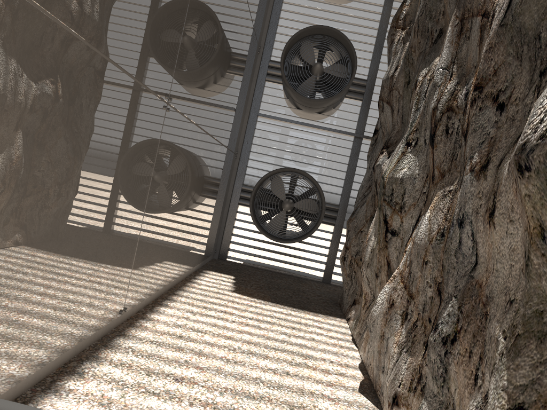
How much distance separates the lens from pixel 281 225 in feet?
34.5

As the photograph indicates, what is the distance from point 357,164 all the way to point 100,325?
7853mm

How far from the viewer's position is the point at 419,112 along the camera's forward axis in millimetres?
5691

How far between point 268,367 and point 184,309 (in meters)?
1.89

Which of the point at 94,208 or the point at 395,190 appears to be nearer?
the point at 94,208

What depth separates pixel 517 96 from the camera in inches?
125

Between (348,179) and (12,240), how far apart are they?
908cm

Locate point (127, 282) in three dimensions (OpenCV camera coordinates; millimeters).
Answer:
(-1598, 850, 5181)

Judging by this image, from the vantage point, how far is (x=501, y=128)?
10.7ft

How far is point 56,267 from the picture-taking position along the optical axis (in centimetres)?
347

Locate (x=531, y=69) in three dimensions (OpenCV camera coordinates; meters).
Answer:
(1.66, -0.87, 3.05)

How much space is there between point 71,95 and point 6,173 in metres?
0.76

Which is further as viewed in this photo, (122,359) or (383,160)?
(383,160)

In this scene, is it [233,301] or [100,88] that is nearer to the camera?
[100,88]

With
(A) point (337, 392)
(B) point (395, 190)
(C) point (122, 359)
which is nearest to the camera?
(C) point (122, 359)

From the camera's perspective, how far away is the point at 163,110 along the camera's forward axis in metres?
5.12

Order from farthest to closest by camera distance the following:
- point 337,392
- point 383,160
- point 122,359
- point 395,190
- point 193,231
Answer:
1. point 193,231
2. point 383,160
3. point 395,190
4. point 337,392
5. point 122,359

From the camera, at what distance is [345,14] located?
11.1 metres

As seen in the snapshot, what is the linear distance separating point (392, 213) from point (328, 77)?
6.20 m

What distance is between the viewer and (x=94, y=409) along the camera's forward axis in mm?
3430

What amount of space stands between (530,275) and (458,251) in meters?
1.19

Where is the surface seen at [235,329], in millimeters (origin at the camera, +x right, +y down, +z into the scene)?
(-484, 1602, 6086)

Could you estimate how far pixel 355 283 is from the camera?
8.17 m
